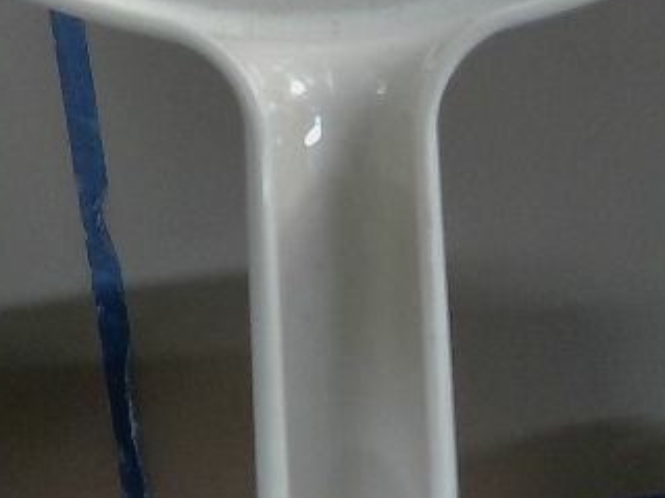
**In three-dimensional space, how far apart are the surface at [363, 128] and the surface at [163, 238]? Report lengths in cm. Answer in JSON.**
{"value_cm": 19.2}

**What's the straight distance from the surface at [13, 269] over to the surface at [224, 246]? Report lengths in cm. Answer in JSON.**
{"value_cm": 7.5}

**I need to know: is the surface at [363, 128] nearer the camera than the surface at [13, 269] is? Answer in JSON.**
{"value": true}

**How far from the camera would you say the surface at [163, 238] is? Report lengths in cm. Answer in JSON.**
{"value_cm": 33.9}

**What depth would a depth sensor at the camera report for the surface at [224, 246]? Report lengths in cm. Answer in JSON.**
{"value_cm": 34.2}

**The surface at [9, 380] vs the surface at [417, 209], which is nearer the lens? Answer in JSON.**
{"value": "surface at [417, 209]"}

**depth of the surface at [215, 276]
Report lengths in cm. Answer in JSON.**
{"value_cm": 34.4}

